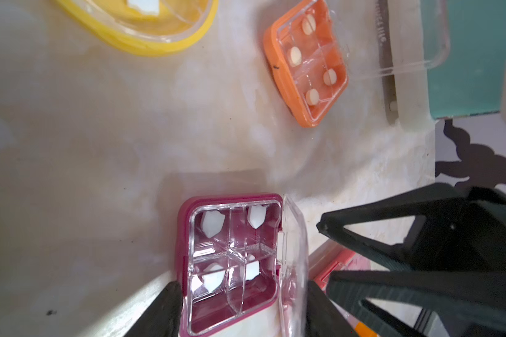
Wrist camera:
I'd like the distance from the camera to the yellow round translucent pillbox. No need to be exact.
3 inches.
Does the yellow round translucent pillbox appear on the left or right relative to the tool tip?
For the yellow round translucent pillbox, it's left.
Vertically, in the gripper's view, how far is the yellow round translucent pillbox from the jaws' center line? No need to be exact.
Nudge it 4 inches up.
